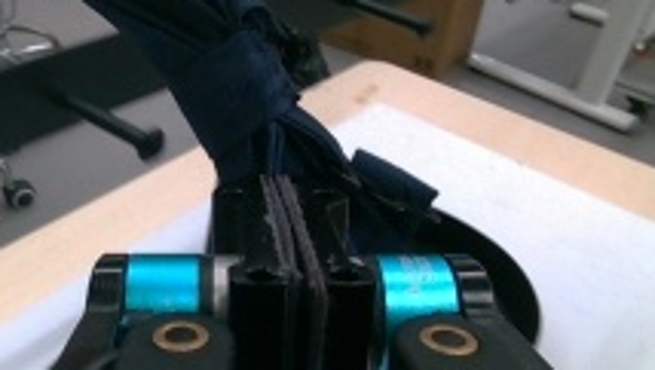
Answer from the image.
farther target (point column 509, row 169, point column 319, row 227)	Point column 509, row 169
range to point column 237, row 10	10.7 centimetres
point column 130, row 285 z-depth	8.4 centimetres
point column 212, row 29 range from camera	10.2 centimetres
